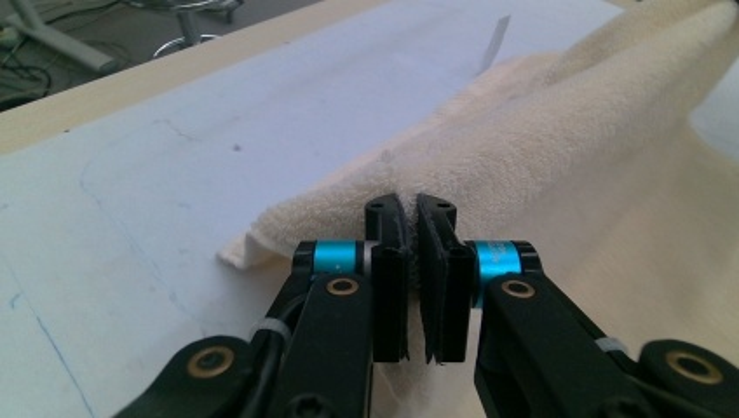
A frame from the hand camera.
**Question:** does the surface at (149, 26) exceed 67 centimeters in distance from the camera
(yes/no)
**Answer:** yes

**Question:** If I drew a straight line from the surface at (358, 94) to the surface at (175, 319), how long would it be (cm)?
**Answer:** 22.3

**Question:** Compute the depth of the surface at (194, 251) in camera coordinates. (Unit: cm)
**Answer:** 22.2

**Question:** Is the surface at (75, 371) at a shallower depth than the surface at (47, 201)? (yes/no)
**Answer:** yes

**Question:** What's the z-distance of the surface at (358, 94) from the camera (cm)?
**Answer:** 32.6

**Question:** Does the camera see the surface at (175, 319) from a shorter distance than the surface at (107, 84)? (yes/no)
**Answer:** yes

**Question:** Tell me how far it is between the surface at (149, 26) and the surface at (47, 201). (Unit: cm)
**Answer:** 163.8

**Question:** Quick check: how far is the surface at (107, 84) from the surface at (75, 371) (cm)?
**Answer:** 24.1

